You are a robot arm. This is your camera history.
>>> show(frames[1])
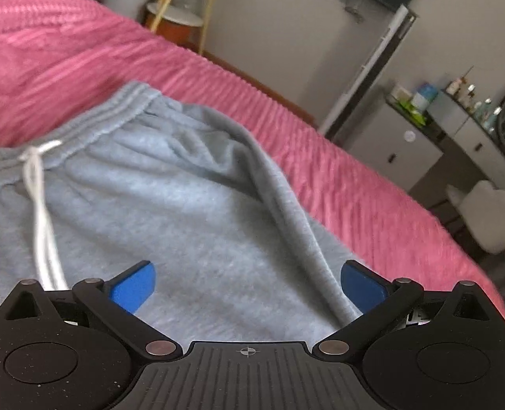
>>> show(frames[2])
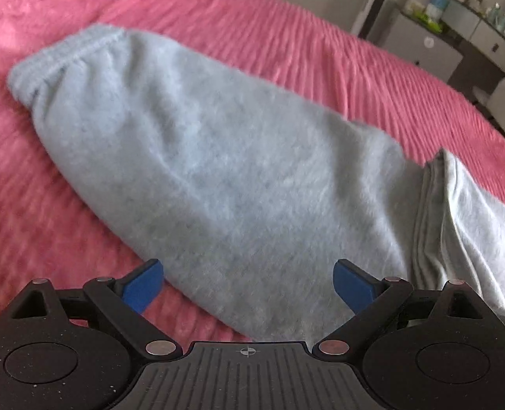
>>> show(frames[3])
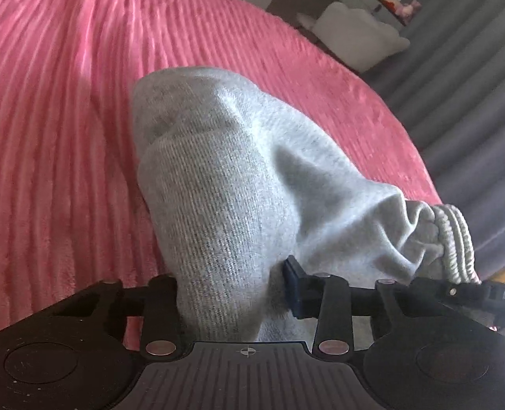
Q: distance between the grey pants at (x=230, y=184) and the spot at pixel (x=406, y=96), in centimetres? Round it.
153 cm
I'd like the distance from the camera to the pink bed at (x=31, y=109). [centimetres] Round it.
15 cm
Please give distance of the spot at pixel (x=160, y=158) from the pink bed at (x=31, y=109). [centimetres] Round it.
12 cm
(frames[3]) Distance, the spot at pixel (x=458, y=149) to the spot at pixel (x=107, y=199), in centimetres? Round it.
133 cm
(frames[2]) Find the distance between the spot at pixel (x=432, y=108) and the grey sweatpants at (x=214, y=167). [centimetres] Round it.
44 cm
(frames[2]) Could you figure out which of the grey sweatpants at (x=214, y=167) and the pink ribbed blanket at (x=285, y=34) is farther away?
the pink ribbed blanket
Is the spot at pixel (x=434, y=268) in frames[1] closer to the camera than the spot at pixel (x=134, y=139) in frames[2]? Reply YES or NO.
NO
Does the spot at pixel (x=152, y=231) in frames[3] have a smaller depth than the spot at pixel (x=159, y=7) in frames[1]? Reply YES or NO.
YES
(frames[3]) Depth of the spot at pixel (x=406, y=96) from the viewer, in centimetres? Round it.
130 cm
